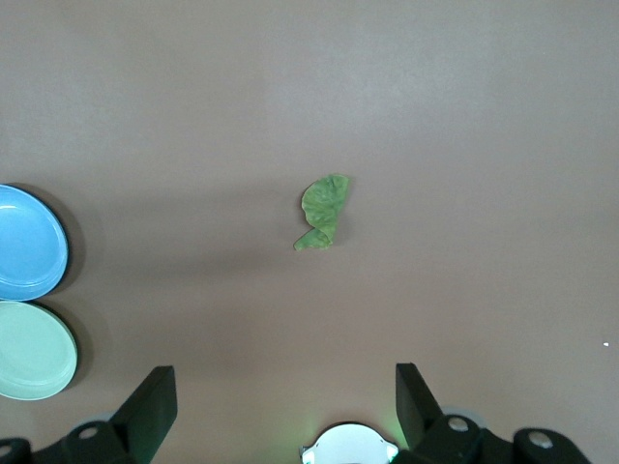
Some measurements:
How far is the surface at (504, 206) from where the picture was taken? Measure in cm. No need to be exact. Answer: Close to 61 centimeters.
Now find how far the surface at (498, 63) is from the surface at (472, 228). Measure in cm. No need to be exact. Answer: Approximately 25 centimeters.
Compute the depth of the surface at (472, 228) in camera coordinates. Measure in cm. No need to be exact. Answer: Roughly 62 centimeters.
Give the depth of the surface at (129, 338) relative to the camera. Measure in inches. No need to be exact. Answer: About 26 inches from the camera.
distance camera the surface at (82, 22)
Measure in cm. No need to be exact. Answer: 54 centimeters, roughly.
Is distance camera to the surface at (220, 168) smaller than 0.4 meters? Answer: no
